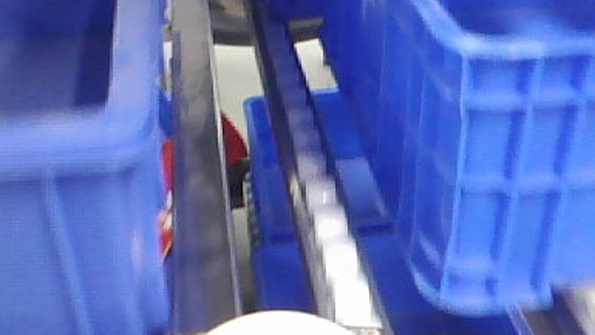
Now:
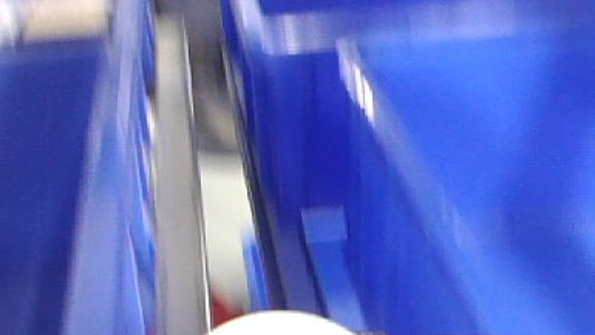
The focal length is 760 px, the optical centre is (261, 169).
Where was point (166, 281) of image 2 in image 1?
[193, 46]
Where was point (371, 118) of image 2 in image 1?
out of view
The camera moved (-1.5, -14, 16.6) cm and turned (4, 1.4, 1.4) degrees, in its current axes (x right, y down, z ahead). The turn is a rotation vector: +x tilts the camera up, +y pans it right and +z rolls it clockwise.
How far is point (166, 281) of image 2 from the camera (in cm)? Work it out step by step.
Same point in image 1: (193, 46)
Lens distortion: small
With the camera's turn undone = (193, 46) rotated by (-4, -1.4, -1.4) degrees = (173, 102)
Parallax in y = 102 − 281 = -179 px
Pixels from centre = 102 − 169 = -67 px
Depth = (focal length × move down − pixels from centre × move ahead) ÷ parallax = (760 × (-14) − (-67) × 16.6) ÷ (-179) = (-10640 − (-1112.2)) ÷ (-179) = -9527.8 ÷ (-179) = 53.2 cm
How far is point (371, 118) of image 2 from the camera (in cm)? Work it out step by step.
Same point in image 1: out of view, so can't triangulate
Estimated depth ≈ 43.5 cm
